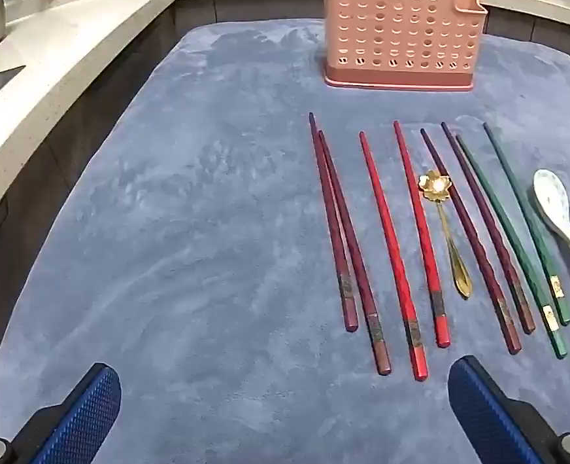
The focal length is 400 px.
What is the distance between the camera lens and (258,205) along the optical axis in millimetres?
323

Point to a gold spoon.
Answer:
(446, 228)

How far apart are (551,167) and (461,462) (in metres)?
0.305

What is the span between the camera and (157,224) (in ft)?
1.037

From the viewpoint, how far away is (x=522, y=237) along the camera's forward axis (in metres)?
0.288

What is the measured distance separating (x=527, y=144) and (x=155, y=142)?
0.392 meters

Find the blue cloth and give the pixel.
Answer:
(182,245)

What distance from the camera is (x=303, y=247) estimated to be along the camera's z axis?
0.293m

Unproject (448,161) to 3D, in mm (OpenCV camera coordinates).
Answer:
(153, -67, 352)

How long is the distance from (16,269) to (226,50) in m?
0.399

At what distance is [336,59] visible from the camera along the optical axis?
1.388 ft

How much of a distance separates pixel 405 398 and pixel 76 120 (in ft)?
1.582

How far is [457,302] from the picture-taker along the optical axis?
0.255 meters

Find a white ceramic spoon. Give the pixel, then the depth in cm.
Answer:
(561, 215), 28.7 cm

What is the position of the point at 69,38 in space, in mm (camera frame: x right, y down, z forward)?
(-333, -304, 508)

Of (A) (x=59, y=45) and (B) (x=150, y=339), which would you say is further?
(A) (x=59, y=45)

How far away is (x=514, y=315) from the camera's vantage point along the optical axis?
0.244m

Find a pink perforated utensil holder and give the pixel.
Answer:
[401, 25]

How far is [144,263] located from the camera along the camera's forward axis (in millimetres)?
291

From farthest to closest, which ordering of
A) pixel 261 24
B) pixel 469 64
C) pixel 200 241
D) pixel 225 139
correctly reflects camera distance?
pixel 261 24
pixel 469 64
pixel 225 139
pixel 200 241

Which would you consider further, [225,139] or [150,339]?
[225,139]
